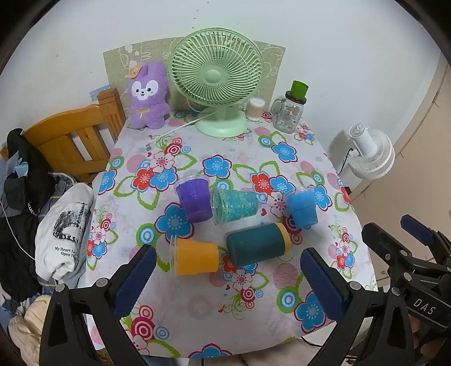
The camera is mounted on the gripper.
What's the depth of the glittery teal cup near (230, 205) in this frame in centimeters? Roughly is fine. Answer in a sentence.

It's 31 cm away.

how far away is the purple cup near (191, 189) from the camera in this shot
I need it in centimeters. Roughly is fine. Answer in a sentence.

The purple cup near (191, 189) sits about 32 cm away.

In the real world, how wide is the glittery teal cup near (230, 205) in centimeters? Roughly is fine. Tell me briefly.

6 cm or so.

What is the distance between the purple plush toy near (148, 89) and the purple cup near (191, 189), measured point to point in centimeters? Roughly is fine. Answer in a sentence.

My estimate is 36 cm.

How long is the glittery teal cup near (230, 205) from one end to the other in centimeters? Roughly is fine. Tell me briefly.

Approximately 9 cm.

